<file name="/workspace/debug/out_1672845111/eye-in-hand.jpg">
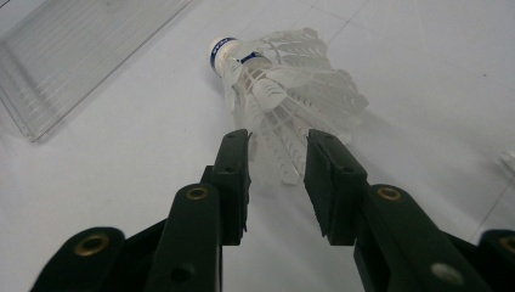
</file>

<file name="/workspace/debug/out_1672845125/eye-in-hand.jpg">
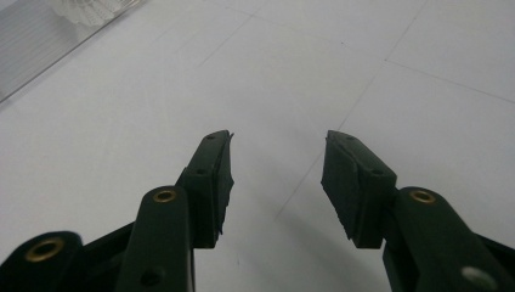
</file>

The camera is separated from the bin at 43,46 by 0.257 m.
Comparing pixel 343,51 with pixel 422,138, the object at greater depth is pixel 343,51.
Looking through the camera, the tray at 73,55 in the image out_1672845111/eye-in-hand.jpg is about 0.229 m away.
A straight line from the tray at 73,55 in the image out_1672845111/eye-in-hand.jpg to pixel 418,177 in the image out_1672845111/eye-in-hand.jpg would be 0.277 m long.
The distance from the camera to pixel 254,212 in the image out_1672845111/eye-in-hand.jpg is 0.143 m.
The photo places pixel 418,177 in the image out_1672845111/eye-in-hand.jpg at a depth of 0.132 m.
